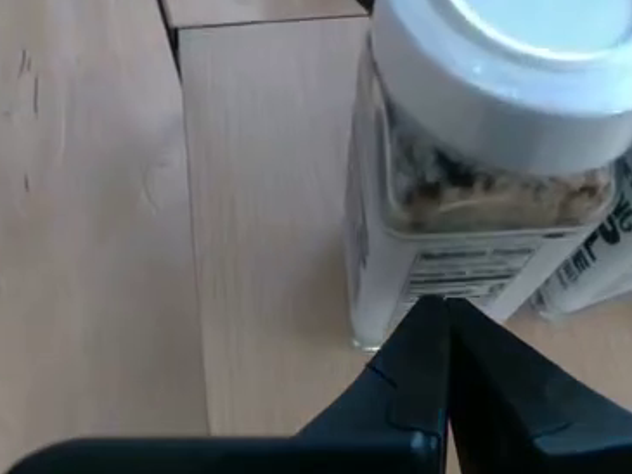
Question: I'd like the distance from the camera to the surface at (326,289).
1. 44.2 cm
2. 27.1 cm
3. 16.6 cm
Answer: 3. 16.6 cm

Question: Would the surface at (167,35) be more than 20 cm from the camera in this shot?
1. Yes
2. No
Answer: 1. Yes

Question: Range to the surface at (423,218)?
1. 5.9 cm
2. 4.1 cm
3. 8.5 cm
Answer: 3. 8.5 cm

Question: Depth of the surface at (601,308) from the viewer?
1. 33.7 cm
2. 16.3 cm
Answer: 2. 16.3 cm

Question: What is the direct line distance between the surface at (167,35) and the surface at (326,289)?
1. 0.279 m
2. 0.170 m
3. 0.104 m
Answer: 2. 0.170 m

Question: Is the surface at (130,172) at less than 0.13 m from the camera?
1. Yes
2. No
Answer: 2. No

